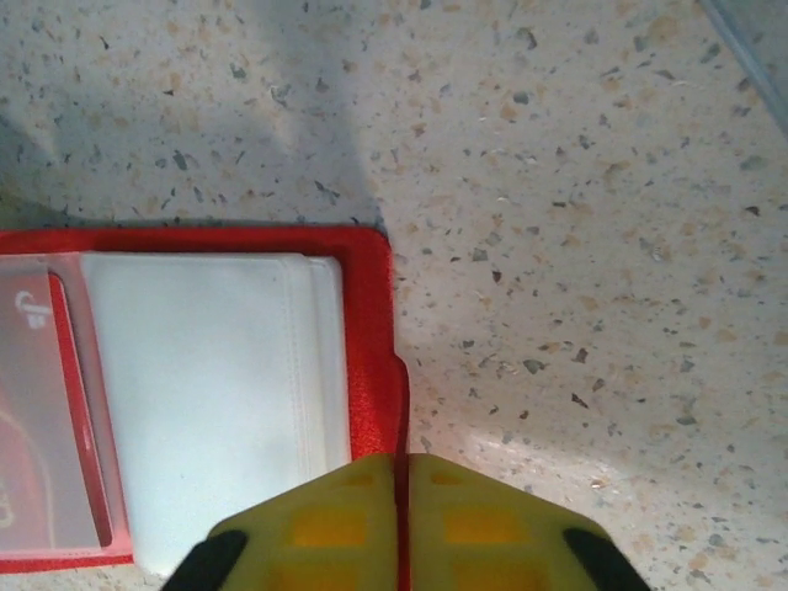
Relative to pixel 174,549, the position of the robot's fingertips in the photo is higher.
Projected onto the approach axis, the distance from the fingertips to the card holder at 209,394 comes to 3 cm.
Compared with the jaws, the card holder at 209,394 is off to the left.
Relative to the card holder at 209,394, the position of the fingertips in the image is lower.
